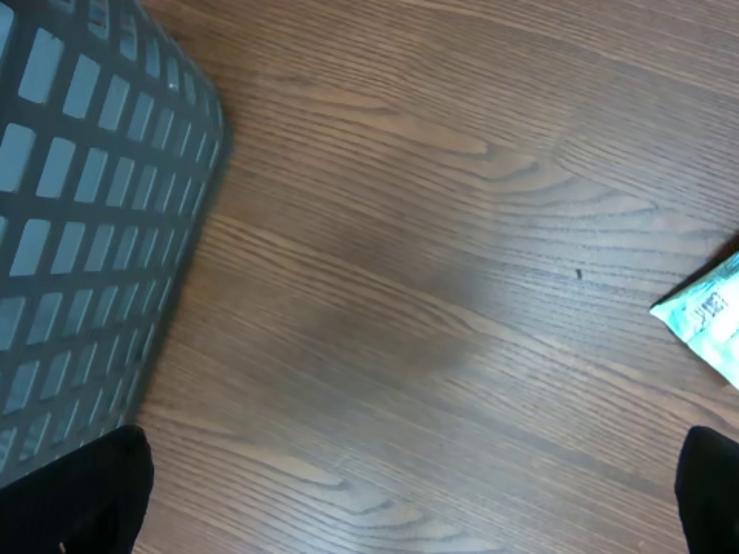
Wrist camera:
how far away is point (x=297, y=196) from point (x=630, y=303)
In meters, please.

0.267

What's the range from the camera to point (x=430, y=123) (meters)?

0.381

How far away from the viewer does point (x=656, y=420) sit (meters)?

0.354

